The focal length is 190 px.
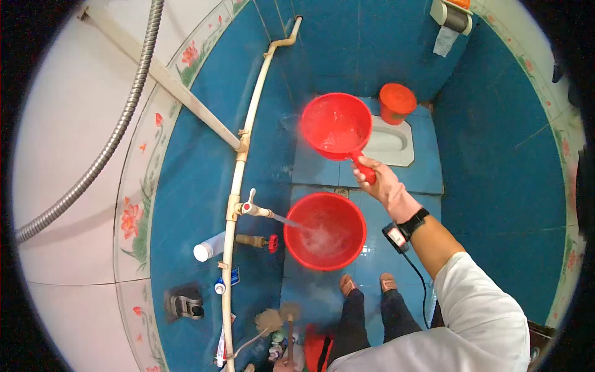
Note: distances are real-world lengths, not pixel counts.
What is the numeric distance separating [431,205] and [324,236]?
74.2 centimetres

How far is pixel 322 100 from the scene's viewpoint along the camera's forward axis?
537 mm

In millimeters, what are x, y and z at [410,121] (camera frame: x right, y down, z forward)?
(778, -521, 1127)

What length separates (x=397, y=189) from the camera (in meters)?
0.370

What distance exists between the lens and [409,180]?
110.1cm

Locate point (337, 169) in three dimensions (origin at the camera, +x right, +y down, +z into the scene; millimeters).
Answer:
(226, -158, 1196)

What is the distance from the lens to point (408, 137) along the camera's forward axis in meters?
1.125

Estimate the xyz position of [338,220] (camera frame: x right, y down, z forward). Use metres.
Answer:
(0.185, 0.138, 0.960)

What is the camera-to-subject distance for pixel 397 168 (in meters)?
1.149

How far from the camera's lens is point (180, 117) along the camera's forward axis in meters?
0.282

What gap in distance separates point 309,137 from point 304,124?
4.3 centimetres

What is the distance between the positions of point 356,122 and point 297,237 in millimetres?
664

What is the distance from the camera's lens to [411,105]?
922mm

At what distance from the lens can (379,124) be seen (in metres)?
1.212

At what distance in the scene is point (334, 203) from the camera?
857mm

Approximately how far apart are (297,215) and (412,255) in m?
0.578

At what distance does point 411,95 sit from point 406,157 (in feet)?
1.375

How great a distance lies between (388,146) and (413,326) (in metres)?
1.110
